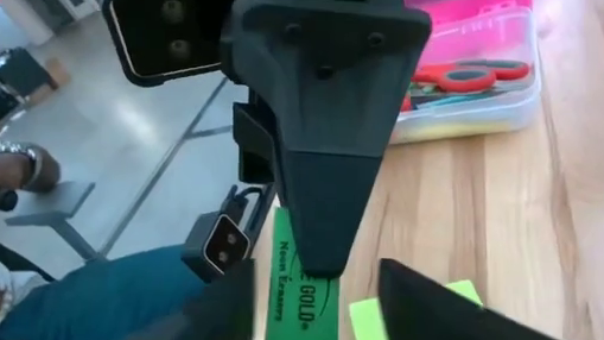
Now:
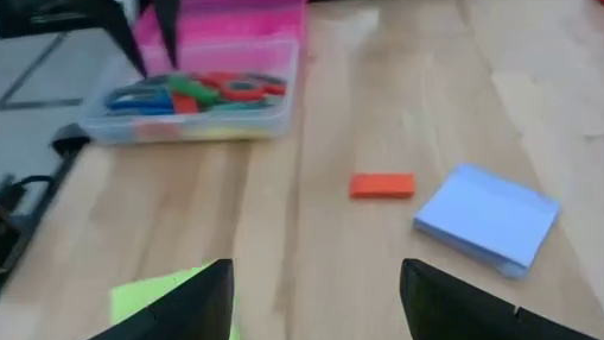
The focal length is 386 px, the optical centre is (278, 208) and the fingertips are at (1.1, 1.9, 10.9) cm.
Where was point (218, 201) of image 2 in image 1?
[453, 207]
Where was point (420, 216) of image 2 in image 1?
out of view
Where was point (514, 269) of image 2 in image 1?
out of view
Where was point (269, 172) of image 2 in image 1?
[516, 171]
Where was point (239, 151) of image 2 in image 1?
[466, 149]
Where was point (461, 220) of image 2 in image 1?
out of view
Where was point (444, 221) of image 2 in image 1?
out of view
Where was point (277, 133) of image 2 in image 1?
[523, 124]
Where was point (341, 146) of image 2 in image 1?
out of view
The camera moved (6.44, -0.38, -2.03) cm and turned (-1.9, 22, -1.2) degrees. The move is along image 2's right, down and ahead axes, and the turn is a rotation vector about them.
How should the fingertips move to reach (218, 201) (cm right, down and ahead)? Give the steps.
In image 1: (453, 207)
Lens distortion: small
With the camera's turn undone = (453, 207) rotated by (1.9, -22, 1.2) degrees = (294, 197)
Parallax in x = 294 − 218 = 76 px
Pixels from centre = 294 − 278 = 16 px
Depth = (focal length × move right − pixels from centre × move ahead) / parallax = (386 × 6.44 − 16 × (-2.03)) / 76 = (2485.84 − (-32.48)) / 76 = 2518.32 / 76 = 33.1 cm
Right of the camera = (x − centre x) × depth / focal length = (218 − 278) × 33.1 / 386 = -5.1 cm
Down from the camera = (y − centre y) × depth / focal length = (201 − 208) × 33.1 / 386 = -0.6 cm
From the fingertips = (right, down, depth) − fingertips = (-5.1, -0.6, 33.1) − (1.1, 1.9, 10.9) = (-6.2, -2.5, 22.2) cm
Is that point where the fingertips would close? no
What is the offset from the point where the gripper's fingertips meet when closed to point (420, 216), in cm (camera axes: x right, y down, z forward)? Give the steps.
In image 1: out of view, so can't triangulate
Estimated depth ≈ 27.6 cm
Right of the camera = (x − centre x) × depth / focal length = (420 − 278) × 27.6 / 386 = 10.2 cm
Down from the camera = (y − centre y) × depth / focal length = (216 − 208) × 27.6 / 386 = 0.6 cm
From the fingertips = (right, down, depth) − fingertips = (10.2, 0.6, 27.6) − (1.1, 1.9, 10.9) = (9.1, -1.3, 16.7) cm
Is that point where the fingertips would close? no
